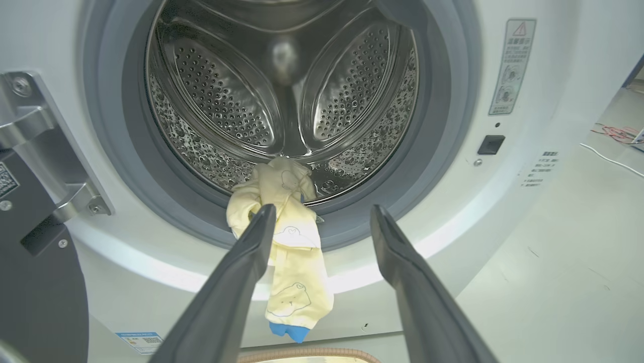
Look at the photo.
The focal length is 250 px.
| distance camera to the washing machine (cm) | 24.1 |
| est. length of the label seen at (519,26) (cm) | 8.2 |
